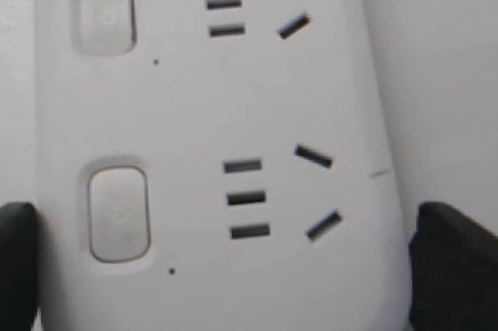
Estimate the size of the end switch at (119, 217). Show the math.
Actual span ≈ 1.7 cm
Edges: (119, 168), (119, 262)
Span in the image = 262 - 168 = 94 px
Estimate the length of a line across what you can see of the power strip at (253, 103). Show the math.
Actual span ≈ 6.5 cm
Edges: (38, 112), (379, 99)
Span in the image = √((379 - 38)² + (112 - 99)²) = 341 px
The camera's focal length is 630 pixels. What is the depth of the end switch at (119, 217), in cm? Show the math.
Distance from the camera = focal length · actual span / span in the image = 630 · 1.7 / 94 = 11.4 cm
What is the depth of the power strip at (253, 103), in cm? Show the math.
Distance from the camera = focal length · actual span / span in the image = 630 · 6.5 / 341 = 12.0 cm
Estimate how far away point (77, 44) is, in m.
0.121
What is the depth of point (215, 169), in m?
0.115
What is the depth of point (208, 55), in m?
0.120
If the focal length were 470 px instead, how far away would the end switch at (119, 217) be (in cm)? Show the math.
Distance from the camera = focal length · actual span / span in the image = 470 · 1.7 / 94 = 8.5 cm
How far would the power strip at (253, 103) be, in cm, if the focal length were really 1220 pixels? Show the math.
Distance from the camera = focal length · actual span / span in the image = 1220 · 6.5 / 341 = 23.3 cm
